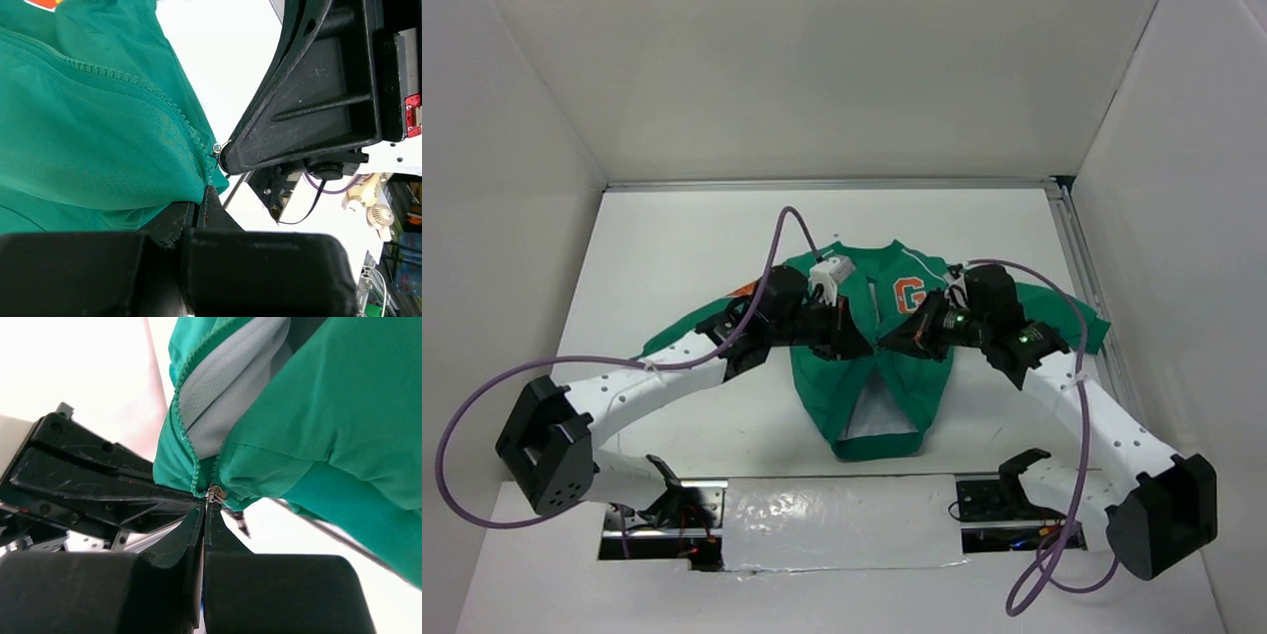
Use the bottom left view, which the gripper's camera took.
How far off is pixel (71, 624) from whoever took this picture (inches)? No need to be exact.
1 in
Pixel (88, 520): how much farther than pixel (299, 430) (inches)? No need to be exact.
2 in
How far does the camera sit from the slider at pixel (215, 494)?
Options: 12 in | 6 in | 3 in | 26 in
6 in
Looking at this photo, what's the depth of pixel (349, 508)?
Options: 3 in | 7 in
7 in
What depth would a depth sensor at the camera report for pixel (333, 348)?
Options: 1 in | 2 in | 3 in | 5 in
5 in
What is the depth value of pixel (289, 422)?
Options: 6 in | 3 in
6 in
